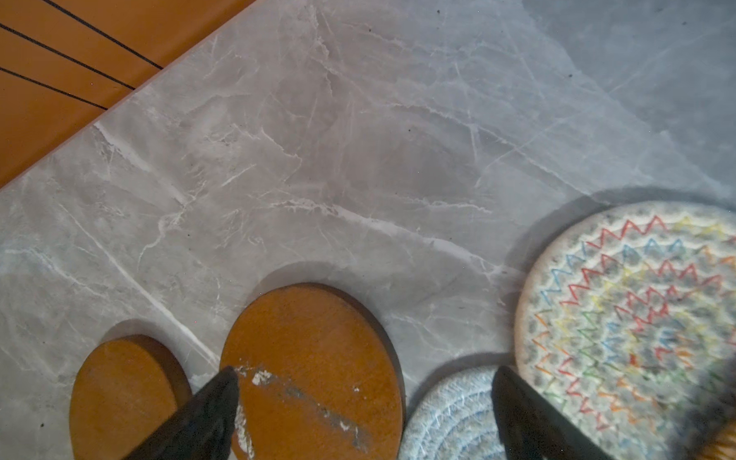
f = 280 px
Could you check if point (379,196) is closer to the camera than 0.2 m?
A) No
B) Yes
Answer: B
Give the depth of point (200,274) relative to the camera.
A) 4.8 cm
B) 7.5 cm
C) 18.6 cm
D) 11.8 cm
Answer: C
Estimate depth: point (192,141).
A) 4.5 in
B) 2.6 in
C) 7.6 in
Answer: C
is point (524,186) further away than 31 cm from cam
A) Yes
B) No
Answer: B
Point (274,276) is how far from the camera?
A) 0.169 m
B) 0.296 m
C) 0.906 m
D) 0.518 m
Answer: A
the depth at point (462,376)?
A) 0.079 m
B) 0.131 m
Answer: B
